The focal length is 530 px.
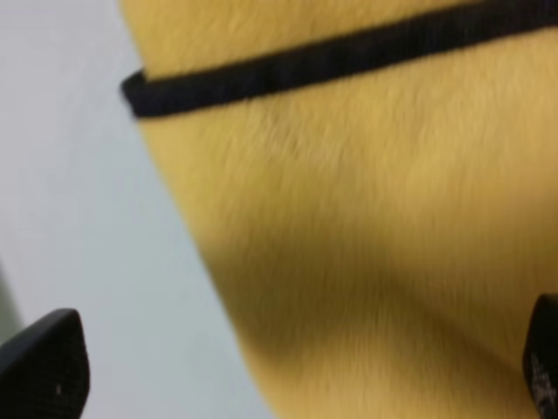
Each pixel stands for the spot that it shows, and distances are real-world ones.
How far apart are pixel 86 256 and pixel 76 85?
61mm

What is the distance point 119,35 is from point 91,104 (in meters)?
0.025

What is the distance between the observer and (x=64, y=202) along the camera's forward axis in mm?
190

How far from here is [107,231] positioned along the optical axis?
18.9 cm

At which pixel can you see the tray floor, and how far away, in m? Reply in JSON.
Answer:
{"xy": [79, 218], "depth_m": 0.190}

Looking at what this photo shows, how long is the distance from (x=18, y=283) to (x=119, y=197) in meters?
0.058

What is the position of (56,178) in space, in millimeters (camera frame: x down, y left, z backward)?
(-10, 78, -188)

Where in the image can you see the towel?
[376, 227]

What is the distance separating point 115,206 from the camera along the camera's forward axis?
18.5cm

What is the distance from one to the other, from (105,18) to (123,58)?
13 millimetres

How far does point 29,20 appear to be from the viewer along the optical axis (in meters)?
0.173

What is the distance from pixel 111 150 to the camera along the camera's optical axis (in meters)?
0.179

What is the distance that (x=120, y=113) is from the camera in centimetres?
17.4

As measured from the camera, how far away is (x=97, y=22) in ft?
0.547

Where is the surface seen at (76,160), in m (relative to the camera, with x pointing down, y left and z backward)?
(-0.016, 0.069, -0.184)

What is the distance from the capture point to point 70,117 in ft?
0.589
